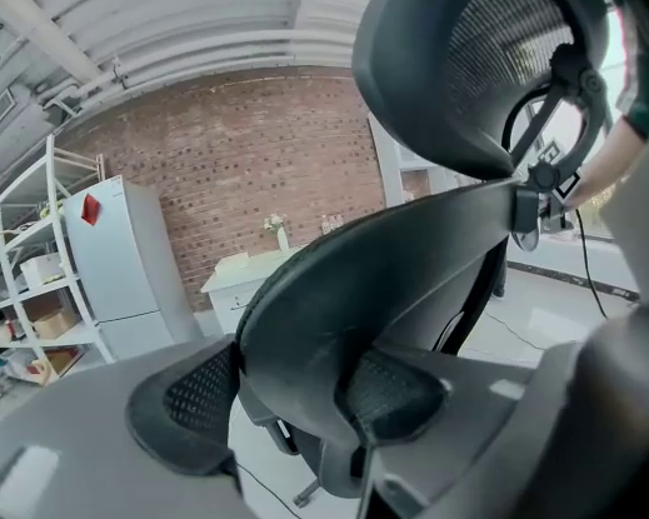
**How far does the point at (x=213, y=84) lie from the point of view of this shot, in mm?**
about 1125 mm

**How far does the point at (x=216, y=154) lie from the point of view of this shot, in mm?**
about 1312 mm

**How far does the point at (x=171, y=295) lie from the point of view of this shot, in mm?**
about 1135 mm

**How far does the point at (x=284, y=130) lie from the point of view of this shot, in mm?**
about 1480 mm

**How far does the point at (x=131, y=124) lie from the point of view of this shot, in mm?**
about 915 mm

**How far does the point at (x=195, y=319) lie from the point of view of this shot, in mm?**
about 1511 mm

